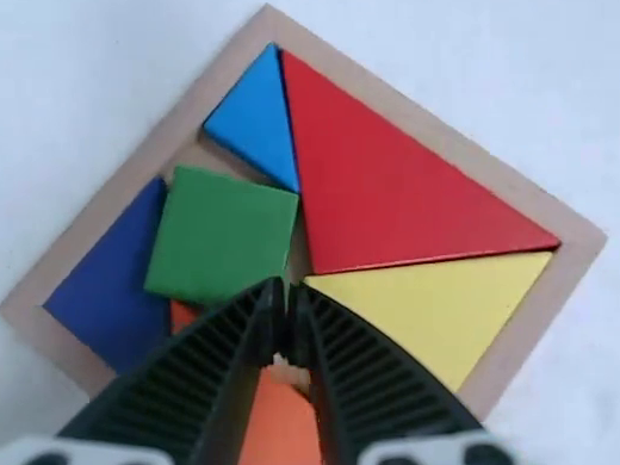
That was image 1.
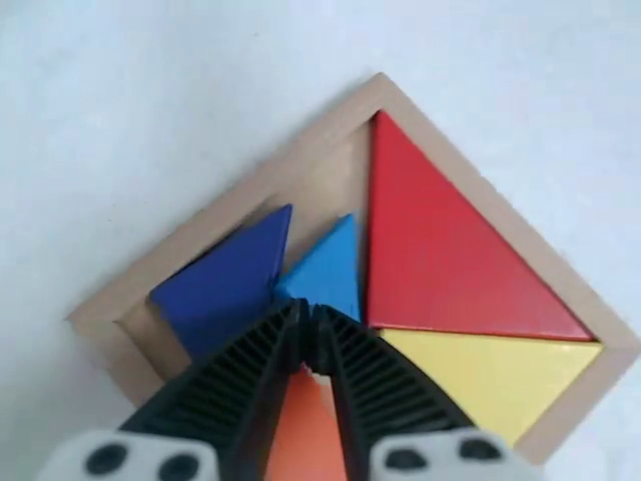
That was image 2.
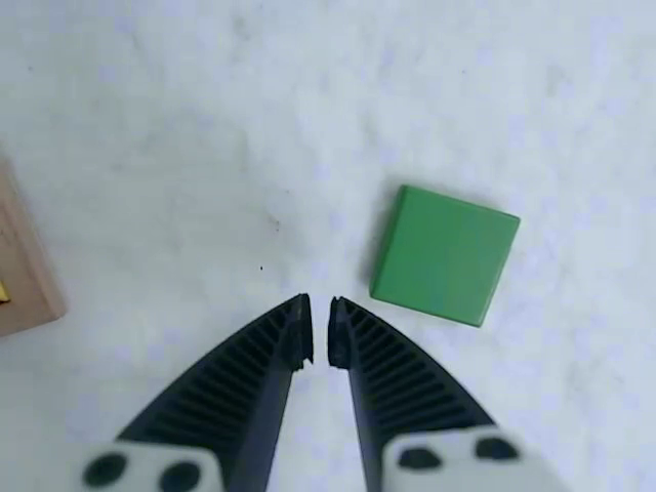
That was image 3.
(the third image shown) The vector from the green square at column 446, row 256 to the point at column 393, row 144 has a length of 3.7 cm.
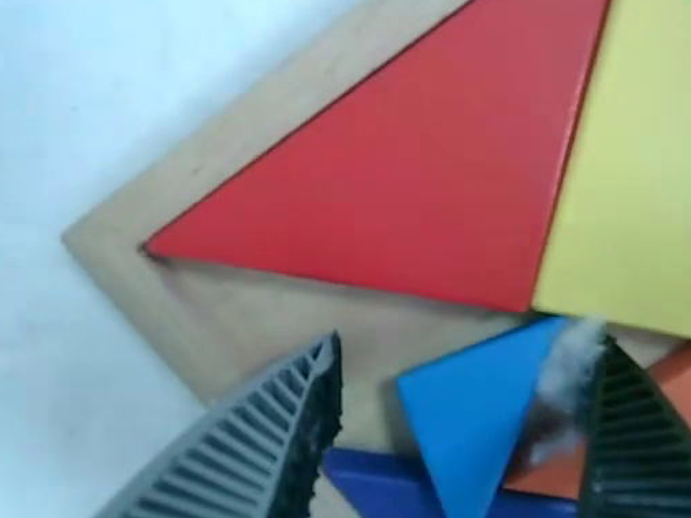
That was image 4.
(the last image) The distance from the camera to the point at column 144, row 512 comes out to 8.6 cm.
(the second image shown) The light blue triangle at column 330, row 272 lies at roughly 13.5 cm from the camera.
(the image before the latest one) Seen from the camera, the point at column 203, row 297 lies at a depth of 14.9 cm.
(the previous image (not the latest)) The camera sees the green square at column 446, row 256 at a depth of 13.8 cm.
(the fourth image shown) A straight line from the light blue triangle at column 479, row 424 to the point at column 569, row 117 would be 5.9 cm long.
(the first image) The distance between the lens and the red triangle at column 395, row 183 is 15.5 cm.
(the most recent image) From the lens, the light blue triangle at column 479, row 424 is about 11.7 cm away.
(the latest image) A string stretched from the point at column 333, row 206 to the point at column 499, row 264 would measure 3.1 cm.
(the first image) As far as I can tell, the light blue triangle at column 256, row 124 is 15.9 cm from the camera.
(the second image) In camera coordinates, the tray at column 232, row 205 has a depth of 14.1 cm.
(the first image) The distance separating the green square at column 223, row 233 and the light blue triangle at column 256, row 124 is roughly 3.5 cm.
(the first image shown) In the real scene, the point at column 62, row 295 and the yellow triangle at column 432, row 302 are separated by 10.4 cm, point to point.
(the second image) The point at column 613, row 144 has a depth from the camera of 16.2 cm.
